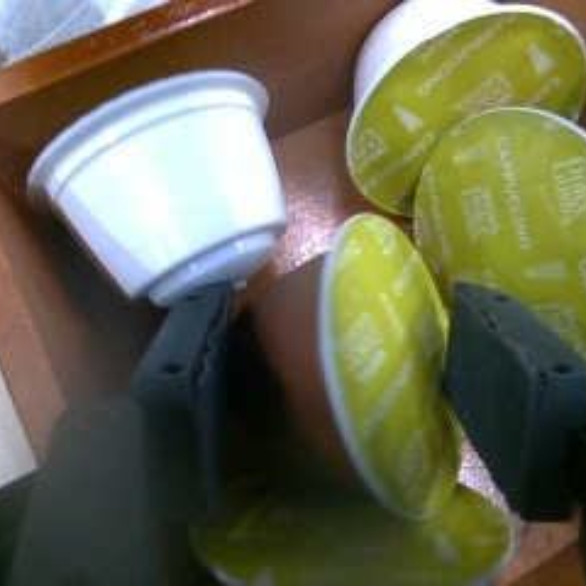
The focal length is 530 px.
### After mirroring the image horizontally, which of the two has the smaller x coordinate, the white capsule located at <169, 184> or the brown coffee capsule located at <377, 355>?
the brown coffee capsule

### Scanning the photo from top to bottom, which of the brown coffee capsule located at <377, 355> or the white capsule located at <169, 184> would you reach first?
the white capsule

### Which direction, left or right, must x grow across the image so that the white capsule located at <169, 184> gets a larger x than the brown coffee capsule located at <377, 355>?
left

